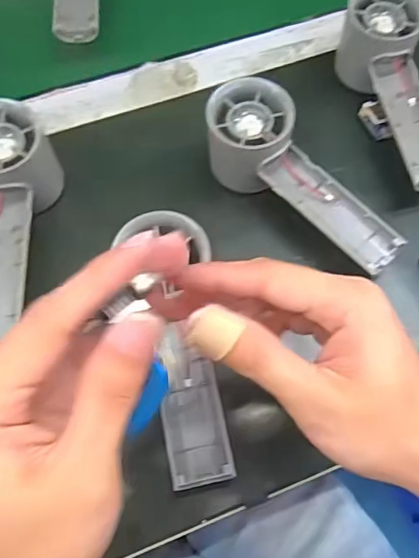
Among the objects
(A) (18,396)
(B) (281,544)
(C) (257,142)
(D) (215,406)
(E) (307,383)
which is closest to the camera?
(A) (18,396)

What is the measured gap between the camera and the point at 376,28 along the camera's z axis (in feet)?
1.203

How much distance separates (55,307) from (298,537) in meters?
0.325

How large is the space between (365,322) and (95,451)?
11.0 cm

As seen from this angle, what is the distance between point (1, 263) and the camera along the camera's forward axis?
33.2 cm

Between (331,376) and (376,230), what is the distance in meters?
0.168

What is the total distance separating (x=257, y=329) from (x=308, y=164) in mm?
190

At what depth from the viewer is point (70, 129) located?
1.290 feet

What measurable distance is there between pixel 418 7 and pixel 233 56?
0.145m

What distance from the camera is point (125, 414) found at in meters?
0.172

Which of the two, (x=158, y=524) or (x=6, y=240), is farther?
(x=6, y=240)

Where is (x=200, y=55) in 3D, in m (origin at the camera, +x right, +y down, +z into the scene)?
(-0.007, -0.186, 0.428)

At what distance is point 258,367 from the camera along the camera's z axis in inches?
7.45

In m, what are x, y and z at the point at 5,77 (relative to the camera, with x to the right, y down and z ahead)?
(-0.194, -0.191, 0.499)

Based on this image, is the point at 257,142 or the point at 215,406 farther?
the point at 257,142

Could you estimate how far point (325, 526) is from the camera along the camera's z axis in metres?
0.391

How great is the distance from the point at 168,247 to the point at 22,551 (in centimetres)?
11.6

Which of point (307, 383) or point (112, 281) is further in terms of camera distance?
point (307, 383)

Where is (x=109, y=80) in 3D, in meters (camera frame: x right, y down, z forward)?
(-0.081, -0.160, 0.419)

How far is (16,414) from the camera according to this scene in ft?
0.549

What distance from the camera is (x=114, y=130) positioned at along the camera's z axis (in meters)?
0.404

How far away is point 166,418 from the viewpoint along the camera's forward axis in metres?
0.280

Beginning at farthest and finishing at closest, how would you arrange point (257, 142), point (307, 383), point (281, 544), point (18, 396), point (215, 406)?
1. point (281, 544)
2. point (257, 142)
3. point (215, 406)
4. point (307, 383)
5. point (18, 396)
